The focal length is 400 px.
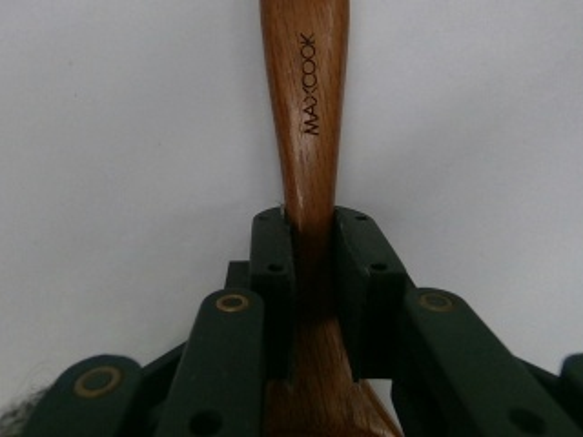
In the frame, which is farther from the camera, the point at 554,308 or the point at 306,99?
the point at 554,308

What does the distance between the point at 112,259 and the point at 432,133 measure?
9.7 cm

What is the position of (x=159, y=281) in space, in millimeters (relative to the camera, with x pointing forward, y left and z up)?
(107, 36, -17)

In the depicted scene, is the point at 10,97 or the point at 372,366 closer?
the point at 372,366

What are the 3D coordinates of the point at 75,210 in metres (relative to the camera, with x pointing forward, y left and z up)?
(0.104, 0.059, 0.002)

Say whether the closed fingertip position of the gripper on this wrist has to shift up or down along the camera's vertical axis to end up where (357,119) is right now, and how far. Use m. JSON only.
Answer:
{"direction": "up", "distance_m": 0.036}

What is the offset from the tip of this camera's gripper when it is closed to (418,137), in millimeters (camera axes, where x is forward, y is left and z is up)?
(1, -33, 31)

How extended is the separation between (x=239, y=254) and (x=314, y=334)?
31 mm

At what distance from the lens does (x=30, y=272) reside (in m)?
0.103

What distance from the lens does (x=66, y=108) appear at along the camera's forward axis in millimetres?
104

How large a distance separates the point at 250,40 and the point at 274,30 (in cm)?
2.5

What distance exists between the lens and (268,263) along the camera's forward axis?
0.255 ft

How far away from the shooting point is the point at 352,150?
11.3 centimetres

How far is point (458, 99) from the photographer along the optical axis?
116mm

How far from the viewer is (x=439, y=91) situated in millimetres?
115

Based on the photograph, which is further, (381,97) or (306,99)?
(381,97)

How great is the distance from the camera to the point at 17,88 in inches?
4.04

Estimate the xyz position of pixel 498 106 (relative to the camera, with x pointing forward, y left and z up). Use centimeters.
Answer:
(11.7, -6.0, 3.2)

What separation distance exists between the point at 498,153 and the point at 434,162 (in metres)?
0.019

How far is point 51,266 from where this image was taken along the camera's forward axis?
104 millimetres

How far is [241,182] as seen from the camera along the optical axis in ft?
0.359

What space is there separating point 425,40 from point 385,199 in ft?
0.154

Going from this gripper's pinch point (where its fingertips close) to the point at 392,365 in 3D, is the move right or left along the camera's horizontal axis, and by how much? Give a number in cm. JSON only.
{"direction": "right", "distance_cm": 1.7}

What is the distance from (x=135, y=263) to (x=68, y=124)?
4.2 centimetres

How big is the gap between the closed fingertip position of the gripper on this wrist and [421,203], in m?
0.036
